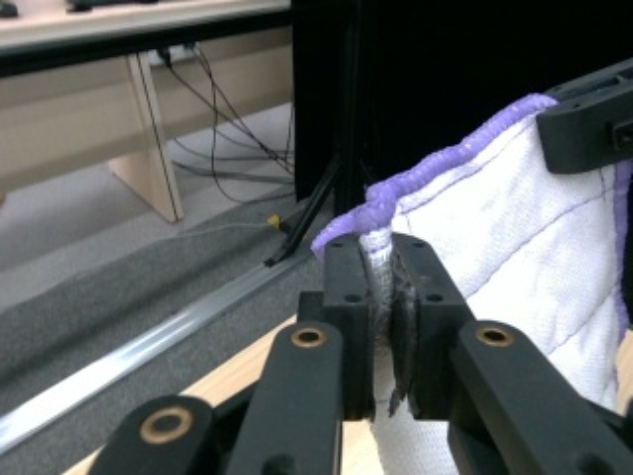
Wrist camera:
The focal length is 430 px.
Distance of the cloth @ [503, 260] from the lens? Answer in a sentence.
The cloth @ [503, 260] lies at roughly 12.8 centimetres from the camera.
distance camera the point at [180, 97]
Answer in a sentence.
The point at [180, 97] has a depth from the camera of 143.8 centimetres.
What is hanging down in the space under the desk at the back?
Several dark cables are hanging under the desk.
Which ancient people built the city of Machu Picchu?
The Inca built Machu Picchu.
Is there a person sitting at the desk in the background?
No, nobody can be seen at the desk.
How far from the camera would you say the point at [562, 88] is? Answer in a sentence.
The image puts the point at [562, 88] at a depth of 14.4 centimetres.
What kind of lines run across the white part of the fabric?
Thin stitched lines run across the white fabric.
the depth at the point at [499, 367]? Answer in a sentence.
In camera coordinates, the point at [499, 367] has a depth of 5.9 centimetres.
